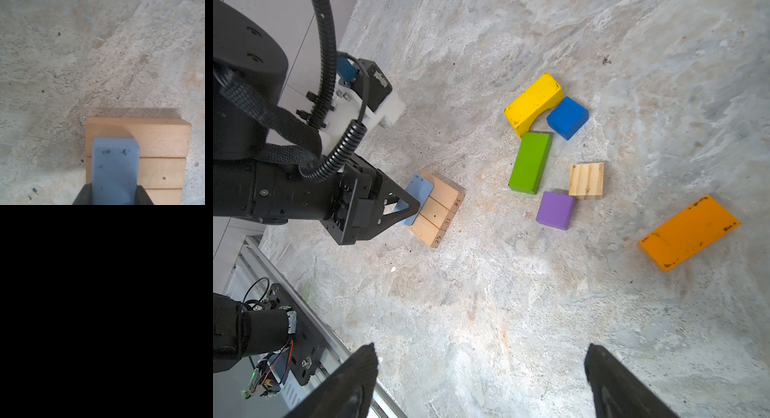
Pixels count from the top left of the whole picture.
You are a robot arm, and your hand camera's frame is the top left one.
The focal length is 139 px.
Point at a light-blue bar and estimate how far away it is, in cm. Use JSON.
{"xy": [115, 173], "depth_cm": 8.7}
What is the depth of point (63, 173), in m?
0.12
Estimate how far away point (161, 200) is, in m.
0.11
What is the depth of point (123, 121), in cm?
10.0
